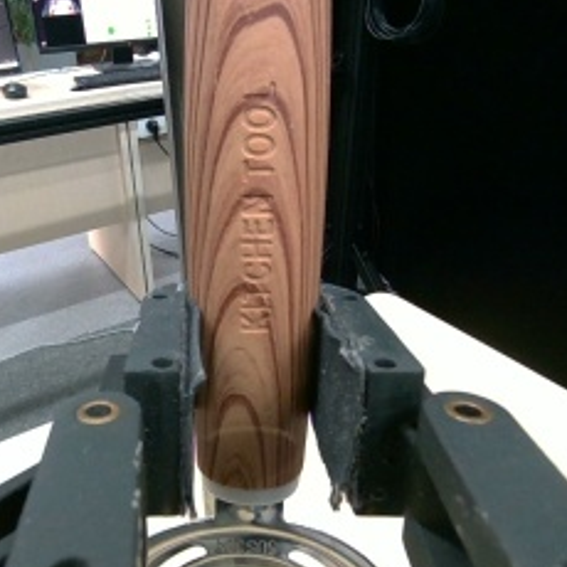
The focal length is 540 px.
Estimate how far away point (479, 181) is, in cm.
101.0
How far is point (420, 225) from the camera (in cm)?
115.6
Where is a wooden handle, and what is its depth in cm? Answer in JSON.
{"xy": [255, 33], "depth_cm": 8.3}
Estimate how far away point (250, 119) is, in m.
0.086
